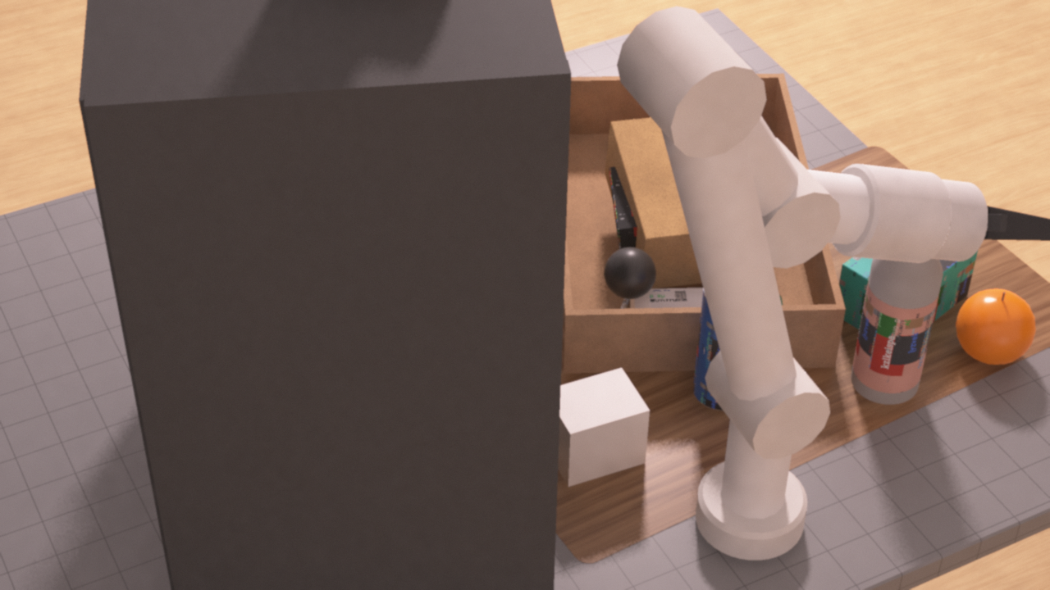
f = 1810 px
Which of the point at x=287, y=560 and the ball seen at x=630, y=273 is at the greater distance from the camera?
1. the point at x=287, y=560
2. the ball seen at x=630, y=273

2

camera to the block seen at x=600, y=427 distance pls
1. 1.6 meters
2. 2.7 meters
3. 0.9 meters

1

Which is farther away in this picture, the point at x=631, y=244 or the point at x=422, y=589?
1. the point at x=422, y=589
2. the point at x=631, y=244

2

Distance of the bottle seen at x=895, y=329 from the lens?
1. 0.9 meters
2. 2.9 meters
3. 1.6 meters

3

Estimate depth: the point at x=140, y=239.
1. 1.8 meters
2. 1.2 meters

2

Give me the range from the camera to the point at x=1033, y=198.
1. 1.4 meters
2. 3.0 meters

2

